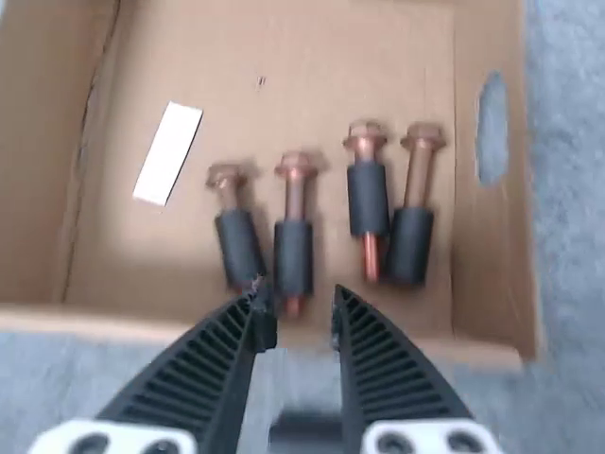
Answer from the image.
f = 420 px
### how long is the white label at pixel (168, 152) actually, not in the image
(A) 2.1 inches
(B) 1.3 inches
(A)

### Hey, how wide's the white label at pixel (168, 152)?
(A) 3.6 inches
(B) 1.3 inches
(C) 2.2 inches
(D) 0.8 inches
(D)

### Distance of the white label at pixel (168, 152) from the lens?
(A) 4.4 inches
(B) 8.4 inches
(B)

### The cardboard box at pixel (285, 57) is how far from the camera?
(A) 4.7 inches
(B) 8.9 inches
(B)

